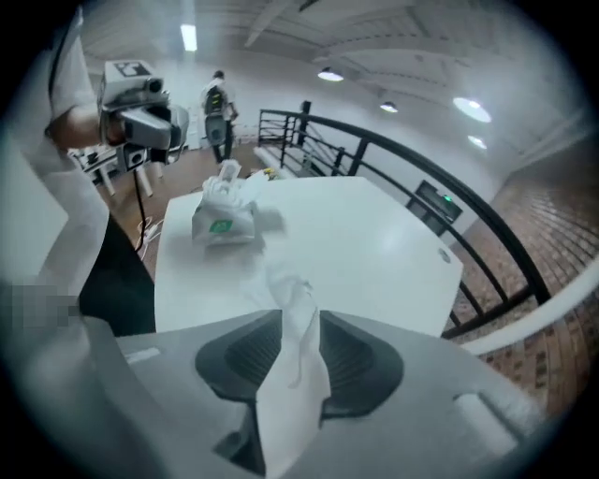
distance the pulled-out white wipe located at x=296, y=369 to pixel x=405, y=239 - 42 centimetres
Distance (pixel x=399, y=166, pixel x=338, y=196) - 590 centimetres
pixel x=241, y=118 to pixel x=307, y=119 straight line - 328 centimetres
range to pixel x=405, y=239 - 36 centimetres
pixel x=209, y=171 distance from pixel x=421, y=239 - 293 centimetres
